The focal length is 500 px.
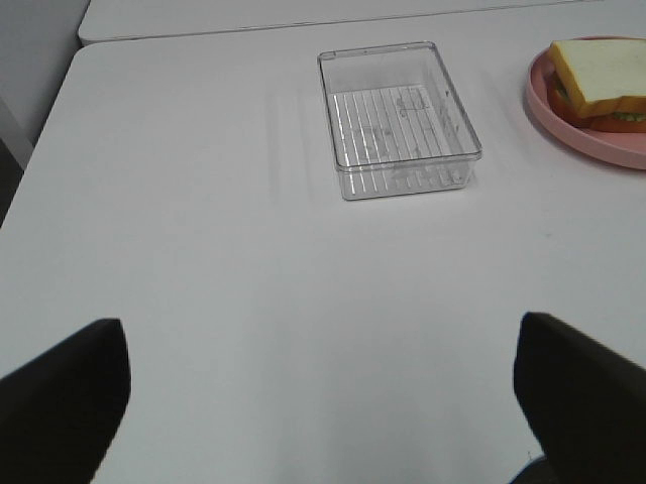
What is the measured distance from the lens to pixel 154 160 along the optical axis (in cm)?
53.1

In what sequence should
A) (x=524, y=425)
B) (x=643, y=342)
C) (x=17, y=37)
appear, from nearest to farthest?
1. (x=524, y=425)
2. (x=643, y=342)
3. (x=17, y=37)

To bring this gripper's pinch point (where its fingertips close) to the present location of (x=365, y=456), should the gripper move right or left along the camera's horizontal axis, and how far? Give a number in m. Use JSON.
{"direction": "right", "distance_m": 0.030}

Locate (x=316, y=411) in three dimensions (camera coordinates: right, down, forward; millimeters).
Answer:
(-3, 135, 352)

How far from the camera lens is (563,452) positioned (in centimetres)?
10.2

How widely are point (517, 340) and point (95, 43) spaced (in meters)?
0.648

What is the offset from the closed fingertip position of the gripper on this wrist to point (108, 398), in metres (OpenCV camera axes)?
(-0.046, 0.007, -0.011)

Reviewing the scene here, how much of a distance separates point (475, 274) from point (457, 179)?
10.2cm

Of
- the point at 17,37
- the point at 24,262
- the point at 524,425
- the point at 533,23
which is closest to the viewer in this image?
the point at 524,425

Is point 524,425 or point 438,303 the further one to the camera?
point 438,303

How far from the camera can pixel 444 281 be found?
41.8cm

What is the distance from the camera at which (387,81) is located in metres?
0.597

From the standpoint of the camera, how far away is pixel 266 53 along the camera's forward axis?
0.656 metres

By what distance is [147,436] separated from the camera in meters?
0.347

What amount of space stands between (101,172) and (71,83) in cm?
18.4

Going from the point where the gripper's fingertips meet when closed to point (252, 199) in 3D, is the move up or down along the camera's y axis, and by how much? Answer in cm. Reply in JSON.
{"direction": "up", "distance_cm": 5.2}

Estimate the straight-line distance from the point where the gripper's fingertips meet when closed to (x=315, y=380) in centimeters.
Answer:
26.1

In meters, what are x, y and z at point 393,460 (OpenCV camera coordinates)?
(0.047, 0.157, 0.328)

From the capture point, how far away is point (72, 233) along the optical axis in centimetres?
47.0

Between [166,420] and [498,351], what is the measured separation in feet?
0.807

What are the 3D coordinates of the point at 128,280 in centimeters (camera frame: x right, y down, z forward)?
(-16.6, 5.3, 43.3)

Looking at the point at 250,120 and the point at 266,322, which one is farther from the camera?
the point at 250,120

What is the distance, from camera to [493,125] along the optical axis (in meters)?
0.544

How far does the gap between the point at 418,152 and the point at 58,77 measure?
0.470m

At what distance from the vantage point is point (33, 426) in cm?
8.3

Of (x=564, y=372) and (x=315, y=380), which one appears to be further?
(x=315, y=380)
